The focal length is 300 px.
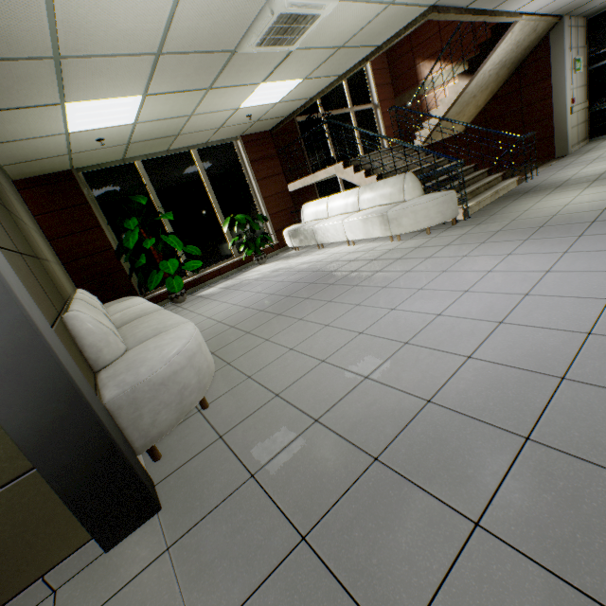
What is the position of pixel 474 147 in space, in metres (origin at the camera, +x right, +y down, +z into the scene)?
(5.80, -5.26, 10.23)

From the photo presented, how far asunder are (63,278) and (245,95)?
14.3ft

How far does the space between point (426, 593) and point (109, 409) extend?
186cm

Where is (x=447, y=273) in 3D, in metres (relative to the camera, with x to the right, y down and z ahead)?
(1.68, -0.35, 3.53)

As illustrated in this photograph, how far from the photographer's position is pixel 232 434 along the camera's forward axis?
212cm

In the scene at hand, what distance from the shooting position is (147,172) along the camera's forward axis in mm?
7133

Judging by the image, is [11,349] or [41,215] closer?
[11,349]

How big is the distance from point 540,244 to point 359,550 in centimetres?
369

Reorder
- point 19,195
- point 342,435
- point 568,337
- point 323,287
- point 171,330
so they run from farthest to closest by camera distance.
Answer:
point 19,195 > point 323,287 > point 171,330 > point 568,337 > point 342,435

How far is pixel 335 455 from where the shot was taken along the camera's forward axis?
1.67 m

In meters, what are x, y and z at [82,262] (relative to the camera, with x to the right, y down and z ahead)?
(-4.67, -0.85, 6.43)

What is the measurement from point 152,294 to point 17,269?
5.93 m

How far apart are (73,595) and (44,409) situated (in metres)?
0.90

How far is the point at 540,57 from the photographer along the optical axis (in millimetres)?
8156

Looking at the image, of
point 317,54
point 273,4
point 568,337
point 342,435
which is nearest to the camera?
point 342,435

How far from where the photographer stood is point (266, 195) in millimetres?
8773

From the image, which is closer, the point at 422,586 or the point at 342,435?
the point at 422,586

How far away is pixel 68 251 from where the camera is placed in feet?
20.6

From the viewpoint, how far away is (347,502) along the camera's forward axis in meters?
1.41

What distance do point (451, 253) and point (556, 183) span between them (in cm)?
379

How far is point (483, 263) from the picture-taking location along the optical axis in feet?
11.3

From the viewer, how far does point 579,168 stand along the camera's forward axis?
6.50 metres

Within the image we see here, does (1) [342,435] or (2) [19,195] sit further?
(2) [19,195]
